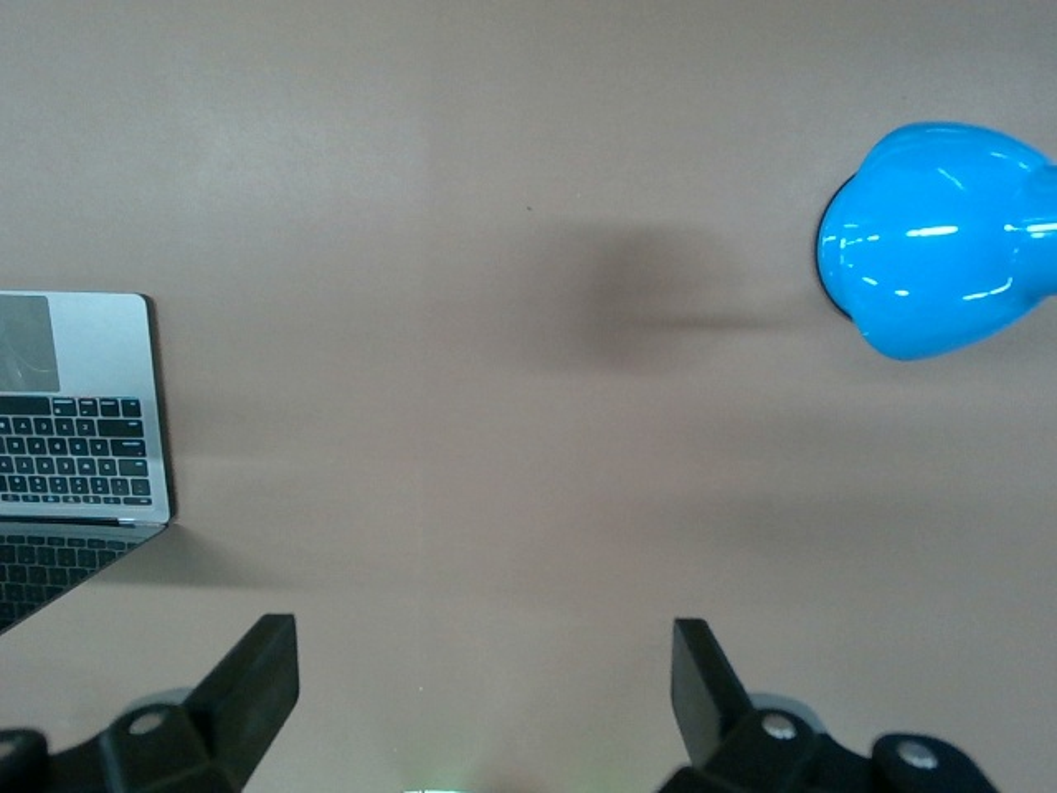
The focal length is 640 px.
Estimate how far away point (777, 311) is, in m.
0.54
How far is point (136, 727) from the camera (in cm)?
10.2
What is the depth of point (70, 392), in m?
0.56
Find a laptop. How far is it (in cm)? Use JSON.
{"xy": [86, 471], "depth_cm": 57.6}
